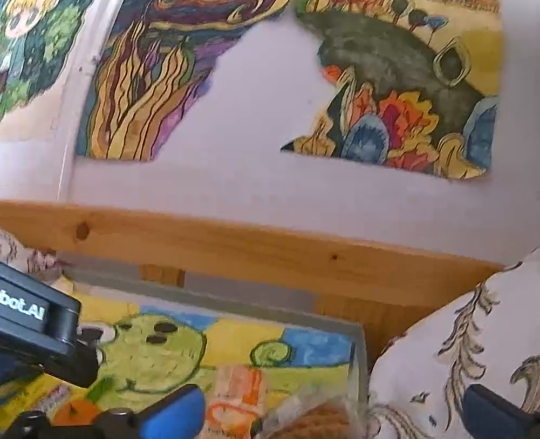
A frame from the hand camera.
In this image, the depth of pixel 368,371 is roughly 0.273m.
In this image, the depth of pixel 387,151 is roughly 0.441m.
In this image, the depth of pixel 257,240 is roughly 0.392m.
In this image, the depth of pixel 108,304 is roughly 0.404m.
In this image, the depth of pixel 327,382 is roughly 0.309m.
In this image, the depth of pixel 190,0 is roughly 0.498m.
